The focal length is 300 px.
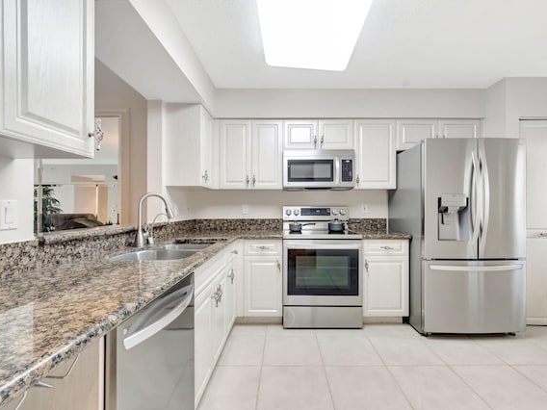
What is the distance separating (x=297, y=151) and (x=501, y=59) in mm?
1938

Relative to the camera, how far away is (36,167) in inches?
133

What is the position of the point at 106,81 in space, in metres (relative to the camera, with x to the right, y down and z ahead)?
(-1.64, -1.22, 3.07)

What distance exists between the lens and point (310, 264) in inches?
113

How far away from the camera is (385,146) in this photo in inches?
125

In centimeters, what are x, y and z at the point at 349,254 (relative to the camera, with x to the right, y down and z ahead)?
(73, 47, 287)

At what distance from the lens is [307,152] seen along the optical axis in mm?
3139

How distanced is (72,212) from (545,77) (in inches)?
201

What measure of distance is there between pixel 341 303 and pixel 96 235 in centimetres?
211

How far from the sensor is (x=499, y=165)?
2.51 metres

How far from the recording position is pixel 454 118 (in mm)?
3139

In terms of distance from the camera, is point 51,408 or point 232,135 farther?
point 232,135

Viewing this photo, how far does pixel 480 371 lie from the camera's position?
6.70 feet

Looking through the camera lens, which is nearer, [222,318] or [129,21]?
[129,21]

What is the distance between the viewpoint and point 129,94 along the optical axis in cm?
308

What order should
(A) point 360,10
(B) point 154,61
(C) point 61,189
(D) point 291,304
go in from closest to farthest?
(A) point 360,10, (B) point 154,61, (D) point 291,304, (C) point 61,189

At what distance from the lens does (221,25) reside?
2.13m

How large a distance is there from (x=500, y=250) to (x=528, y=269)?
1.96ft

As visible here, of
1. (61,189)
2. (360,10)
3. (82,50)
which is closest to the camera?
(82,50)

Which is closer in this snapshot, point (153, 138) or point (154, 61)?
point (154, 61)

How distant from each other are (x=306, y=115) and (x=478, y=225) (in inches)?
75.5

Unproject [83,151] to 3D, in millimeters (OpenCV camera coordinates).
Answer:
(-702, -198, 1159)

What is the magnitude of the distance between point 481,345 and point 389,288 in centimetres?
83
